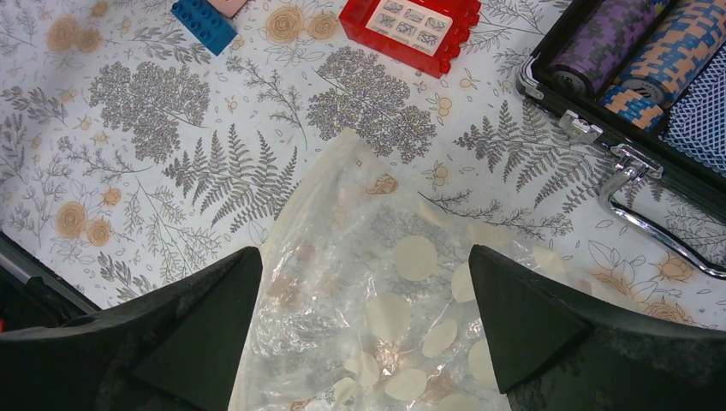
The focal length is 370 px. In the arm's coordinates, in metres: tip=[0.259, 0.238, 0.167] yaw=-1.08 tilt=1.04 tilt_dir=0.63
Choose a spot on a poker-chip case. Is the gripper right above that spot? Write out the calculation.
Poker-chip case: pixel (657, 160)
Where the gripper would land: (399, 259)
Gap right in the picture ≈ 0.168 m
Gap up in the picture ≈ 0.064 m
Picture right, in the arm's axes = (cos(yaw), sin(yaw)) = (cos(-1.08), sin(-1.08)) = (0.471, -0.882)
Picture up, in the arm's axes = (-sin(yaw), cos(yaw)) = (0.882, 0.471)
Move = gap right * picture right + gap up * picture up = 0.168 * (0.471, -0.882) + 0.064 * (0.882, 0.471) = (0.136, -0.118) m
Target = tip + move = (0.259, 0.238) + (0.136, -0.118) = (0.395, 0.120) m
Distance to move = sqrt(0.136^2 + (-0.118)^2) = 0.180 m
Lined up (within 0.02 m)? 0.180 >= 0.02, so no
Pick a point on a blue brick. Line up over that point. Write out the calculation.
Blue brick: pixel (203, 20)
Where the gripper would land: (399, 259)
Gap right in the picture ≈ -0.195 m
Gap up in the picture ≈ 0.233 m
Picture right, in the arm's axes = (cos(yaw), sin(yaw)) = (cos(-1.08), sin(-1.08)) = (0.471, -0.882)
Picture up, in the arm's axes = (-sin(yaw), cos(yaw)) = (0.882, 0.471)
Move = gap right * picture right + gap up * picture up = -0.195 * (0.471, -0.882) + 0.233 * (0.882, 0.471) = (0.114, 0.282) m
Target = tip + move = (0.259, 0.238) + (0.114, 0.282) = (0.373, 0.520) m
Distance to move = sqrt(0.114^2 + 0.282^2) = 0.304 m
Already lined up (within 0.02 m)? 0.304 >= 0.02, so no
